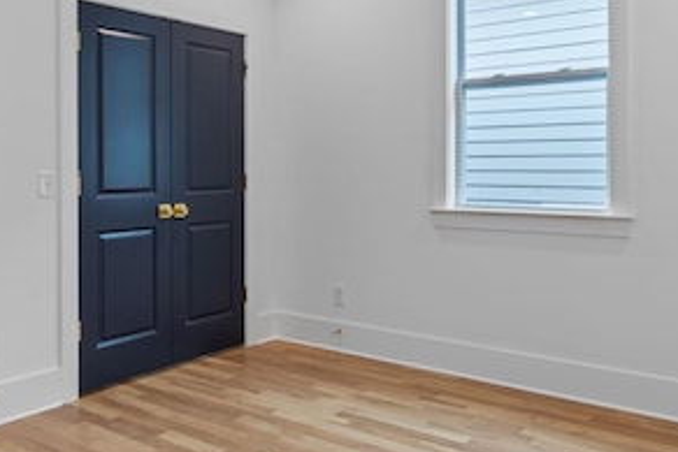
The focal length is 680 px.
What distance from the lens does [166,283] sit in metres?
4.08

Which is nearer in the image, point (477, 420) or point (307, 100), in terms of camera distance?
point (477, 420)

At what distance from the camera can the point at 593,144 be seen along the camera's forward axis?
356cm

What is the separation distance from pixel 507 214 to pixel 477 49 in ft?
3.24

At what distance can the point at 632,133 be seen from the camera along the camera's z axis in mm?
3371

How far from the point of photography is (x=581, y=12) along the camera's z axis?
3.56m

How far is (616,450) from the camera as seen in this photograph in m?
2.97

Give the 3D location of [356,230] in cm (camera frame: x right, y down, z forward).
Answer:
(11, 2, 443)

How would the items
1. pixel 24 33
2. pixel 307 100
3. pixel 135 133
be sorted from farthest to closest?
1. pixel 307 100
2. pixel 135 133
3. pixel 24 33

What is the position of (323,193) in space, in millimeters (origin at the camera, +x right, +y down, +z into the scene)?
(-105, -230, 4569)

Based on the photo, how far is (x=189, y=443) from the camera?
3.02 metres

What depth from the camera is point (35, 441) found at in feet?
10.0

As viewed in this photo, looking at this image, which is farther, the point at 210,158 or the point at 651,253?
the point at 210,158

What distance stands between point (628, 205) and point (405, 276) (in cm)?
137

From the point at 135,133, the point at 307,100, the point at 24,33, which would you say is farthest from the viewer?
the point at 307,100

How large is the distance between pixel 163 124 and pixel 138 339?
1257mm

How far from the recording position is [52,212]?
3.44 metres

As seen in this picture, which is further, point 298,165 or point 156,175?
point 298,165

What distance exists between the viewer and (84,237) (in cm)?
361

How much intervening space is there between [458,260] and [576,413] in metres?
1.03

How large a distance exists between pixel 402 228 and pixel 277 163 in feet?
3.50

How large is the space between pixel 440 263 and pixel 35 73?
244 cm

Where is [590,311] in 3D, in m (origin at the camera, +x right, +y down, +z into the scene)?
(1.28, 0.42, 3.55)
